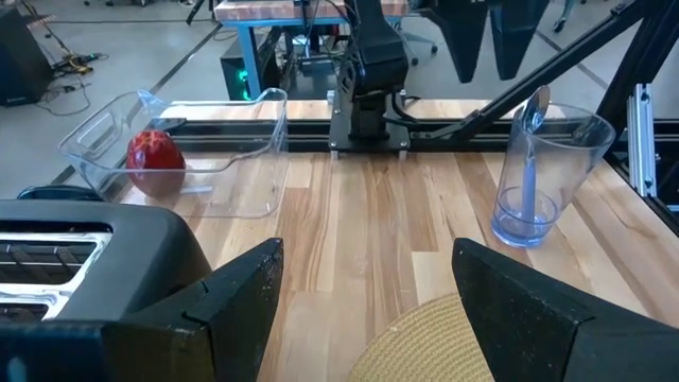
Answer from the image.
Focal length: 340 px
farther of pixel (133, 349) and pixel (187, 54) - pixel (187, 54)
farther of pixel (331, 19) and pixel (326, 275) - pixel (331, 19)
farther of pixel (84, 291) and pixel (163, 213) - pixel (163, 213)
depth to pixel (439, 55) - 323.1 cm
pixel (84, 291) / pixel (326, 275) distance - 23.8 cm
